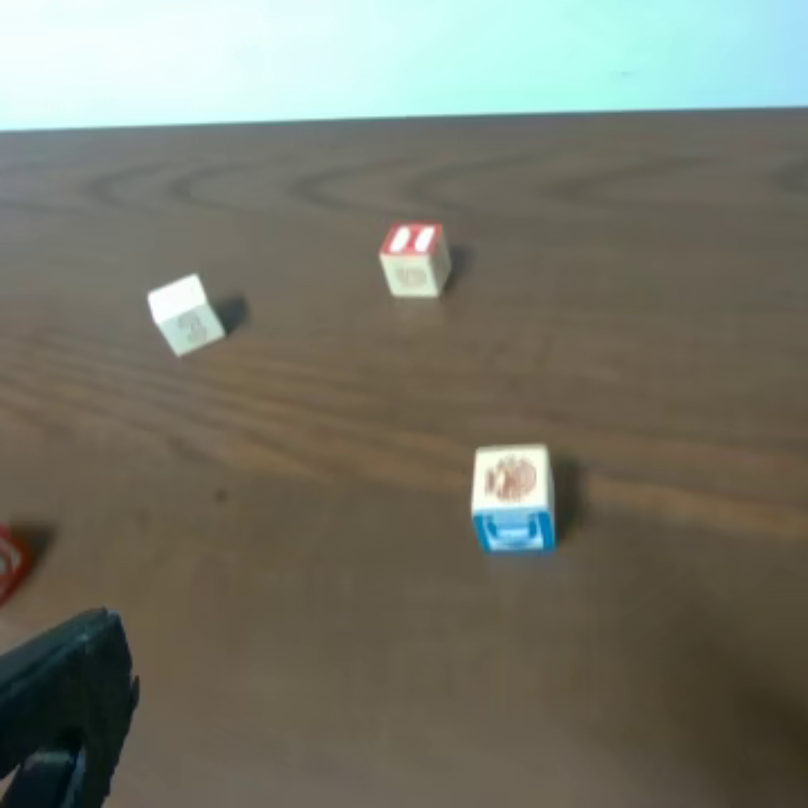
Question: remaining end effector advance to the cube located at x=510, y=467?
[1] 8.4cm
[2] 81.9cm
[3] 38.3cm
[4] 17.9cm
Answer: 4

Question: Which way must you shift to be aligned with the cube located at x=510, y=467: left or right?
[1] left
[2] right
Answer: 2

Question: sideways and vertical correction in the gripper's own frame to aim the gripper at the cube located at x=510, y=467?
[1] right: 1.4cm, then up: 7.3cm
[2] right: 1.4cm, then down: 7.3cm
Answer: 2

